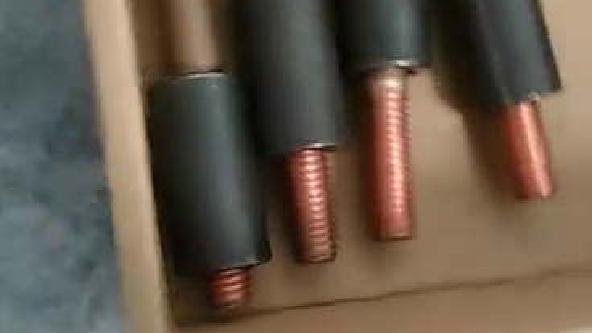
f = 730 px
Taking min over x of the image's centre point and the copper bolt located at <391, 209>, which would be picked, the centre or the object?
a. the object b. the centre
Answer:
b
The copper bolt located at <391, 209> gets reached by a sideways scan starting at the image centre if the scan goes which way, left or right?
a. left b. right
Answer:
b
